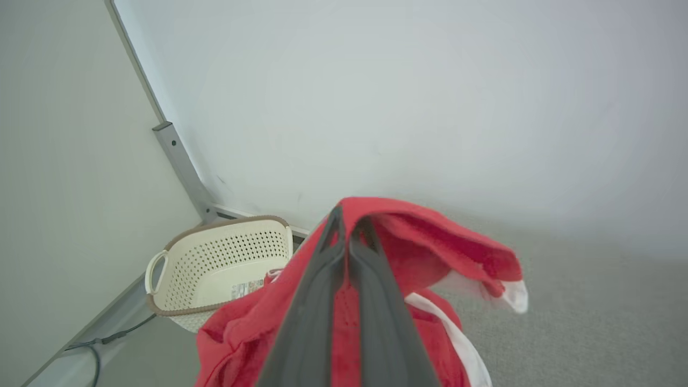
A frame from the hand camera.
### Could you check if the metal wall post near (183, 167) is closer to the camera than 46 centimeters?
no

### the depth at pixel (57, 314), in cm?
49.2 centimeters

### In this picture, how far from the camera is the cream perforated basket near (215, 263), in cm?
68.2 centimeters

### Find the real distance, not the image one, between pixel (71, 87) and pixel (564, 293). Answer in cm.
82.3 centimeters

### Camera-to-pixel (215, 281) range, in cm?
66.8 centimeters

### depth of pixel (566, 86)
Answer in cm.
31.0 centimeters

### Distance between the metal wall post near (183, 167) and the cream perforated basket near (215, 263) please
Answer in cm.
26.0 centimeters

